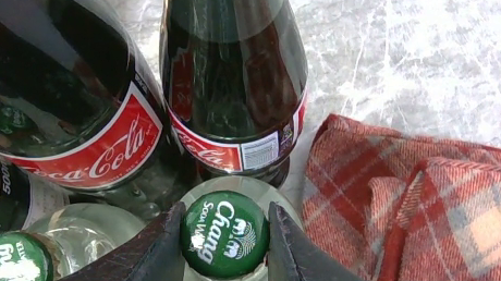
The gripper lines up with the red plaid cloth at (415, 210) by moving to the right.
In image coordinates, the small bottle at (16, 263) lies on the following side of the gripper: left.
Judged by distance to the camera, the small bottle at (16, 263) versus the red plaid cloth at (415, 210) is closer.
